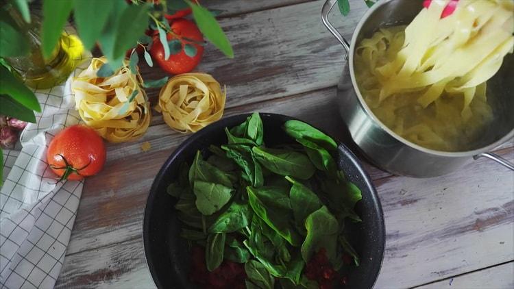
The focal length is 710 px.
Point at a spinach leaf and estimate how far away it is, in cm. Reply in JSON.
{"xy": [284, 162], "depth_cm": 77.6}
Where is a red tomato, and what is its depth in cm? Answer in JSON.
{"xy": [76, 153], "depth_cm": 78.0}
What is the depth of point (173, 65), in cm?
84.0
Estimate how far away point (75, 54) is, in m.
0.85
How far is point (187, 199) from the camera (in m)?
0.78
